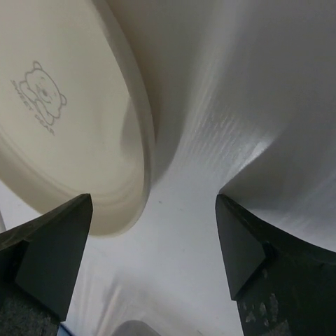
The cream plate @ (38,105) lies at roughly 7.1in from the camera.
The surface at (1,49) lies at roughly 6.5in from the camera.
The surface at (113,97) lies at roughly 5.5in from the camera.
